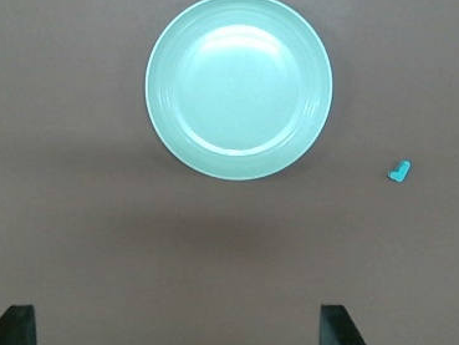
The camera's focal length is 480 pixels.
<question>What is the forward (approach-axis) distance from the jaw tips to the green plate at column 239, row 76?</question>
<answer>About 0.37 m, forward only.</answer>
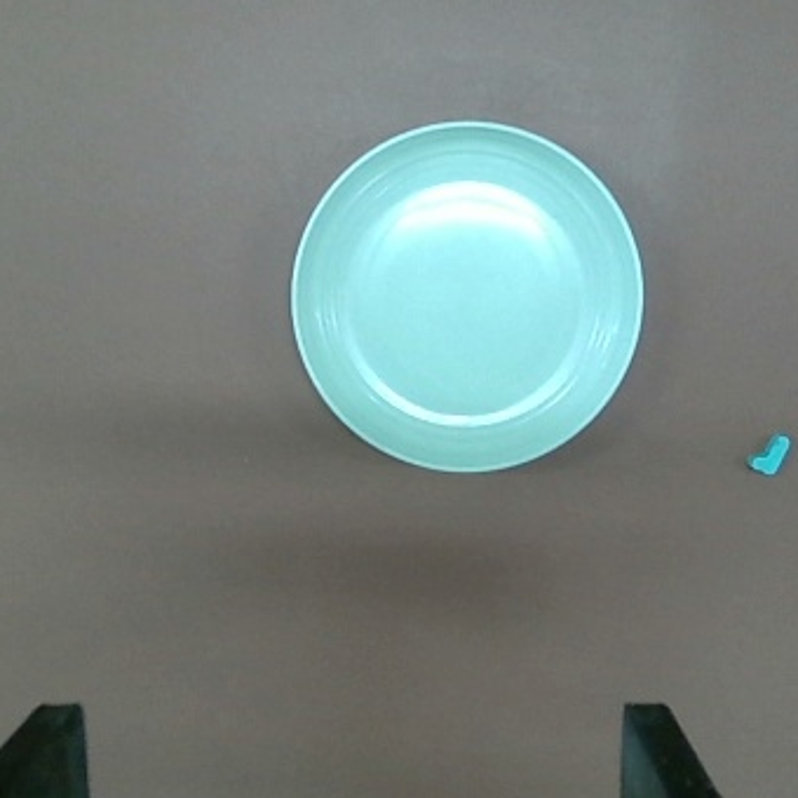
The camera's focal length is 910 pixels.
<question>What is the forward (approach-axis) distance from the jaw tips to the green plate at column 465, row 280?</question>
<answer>About 0.37 m, forward only.</answer>
